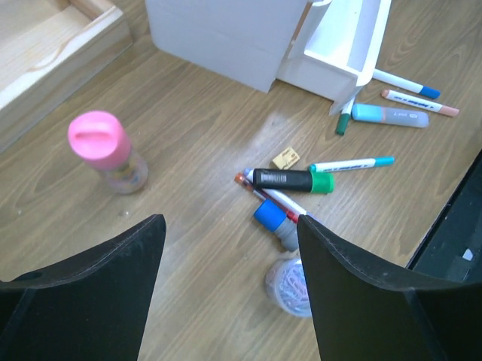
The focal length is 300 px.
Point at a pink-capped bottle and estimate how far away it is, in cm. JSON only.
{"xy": [98, 137], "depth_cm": 23.0}
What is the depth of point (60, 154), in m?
0.34
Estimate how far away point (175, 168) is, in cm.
36.2
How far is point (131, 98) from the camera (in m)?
0.38
